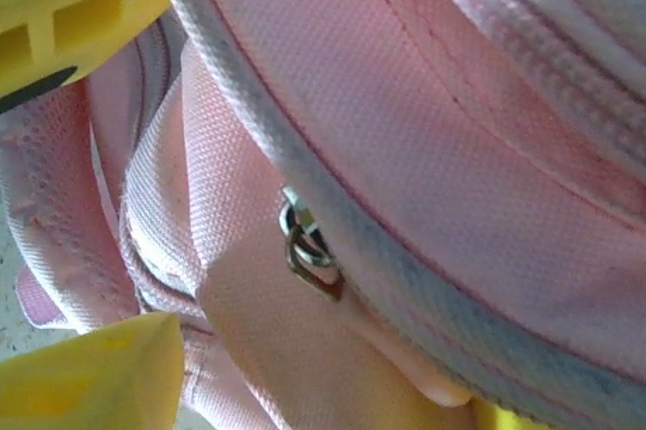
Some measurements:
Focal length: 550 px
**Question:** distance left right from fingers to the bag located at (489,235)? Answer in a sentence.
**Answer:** Compared with the fingertips, the bag located at (489,235) sits off to the side by 16 mm right.

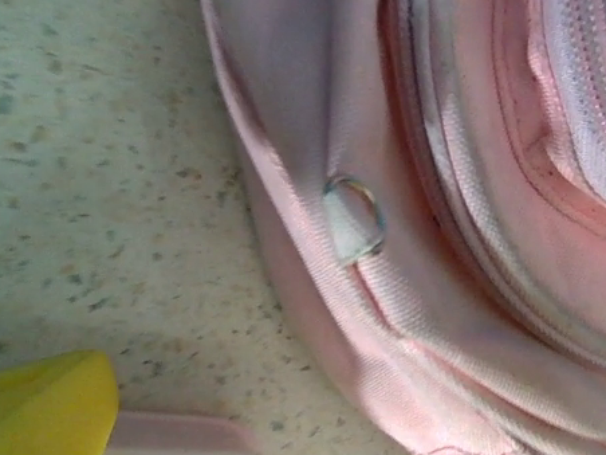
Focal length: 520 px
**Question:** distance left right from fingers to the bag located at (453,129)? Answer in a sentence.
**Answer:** Compared with the fingertips, the bag located at (453,129) sits off to the side by 15 mm right.

